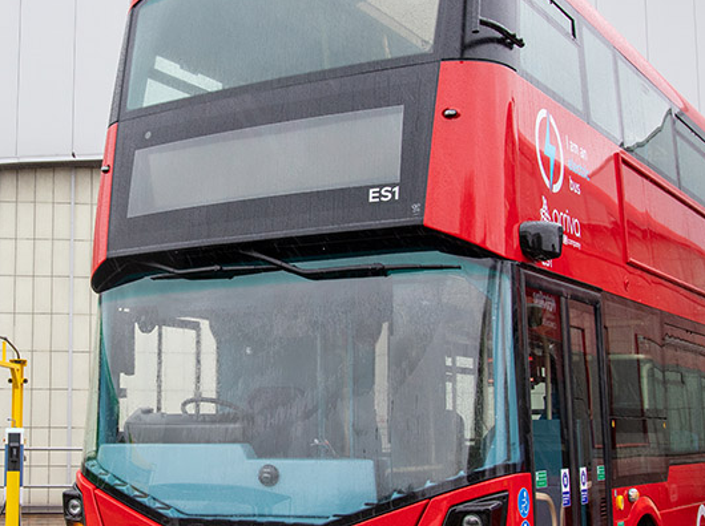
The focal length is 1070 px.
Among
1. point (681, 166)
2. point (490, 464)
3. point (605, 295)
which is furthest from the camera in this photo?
point (681, 166)

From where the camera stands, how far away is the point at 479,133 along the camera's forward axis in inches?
197

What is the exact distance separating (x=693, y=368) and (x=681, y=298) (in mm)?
519

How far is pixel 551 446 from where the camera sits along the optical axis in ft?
17.5

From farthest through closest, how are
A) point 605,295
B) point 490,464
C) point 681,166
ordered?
point 681,166, point 605,295, point 490,464

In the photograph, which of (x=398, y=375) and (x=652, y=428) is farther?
(x=652, y=428)

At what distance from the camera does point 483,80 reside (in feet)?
16.7

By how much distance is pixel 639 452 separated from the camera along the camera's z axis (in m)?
6.63

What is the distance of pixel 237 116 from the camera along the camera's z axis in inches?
215

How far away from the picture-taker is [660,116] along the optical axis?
8034 mm

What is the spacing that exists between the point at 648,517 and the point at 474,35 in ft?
11.0

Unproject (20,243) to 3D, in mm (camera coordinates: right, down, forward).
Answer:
(-5927, -347, 18893)

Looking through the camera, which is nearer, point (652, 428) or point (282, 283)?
point (282, 283)

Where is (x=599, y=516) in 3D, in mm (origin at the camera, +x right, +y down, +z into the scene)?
(1349, 1389, 5929)

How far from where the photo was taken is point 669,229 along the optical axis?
300 inches

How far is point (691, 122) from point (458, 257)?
4.65 meters

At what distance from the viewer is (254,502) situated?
4.92 m

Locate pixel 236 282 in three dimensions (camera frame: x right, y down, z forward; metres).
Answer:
(-0.57, 0.09, 5.26)

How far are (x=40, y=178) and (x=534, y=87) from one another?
15.0 metres

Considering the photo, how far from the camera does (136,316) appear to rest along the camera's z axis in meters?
5.48

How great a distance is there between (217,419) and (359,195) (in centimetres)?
127

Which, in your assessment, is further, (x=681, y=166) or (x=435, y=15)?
(x=681, y=166)

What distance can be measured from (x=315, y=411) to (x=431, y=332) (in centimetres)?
65
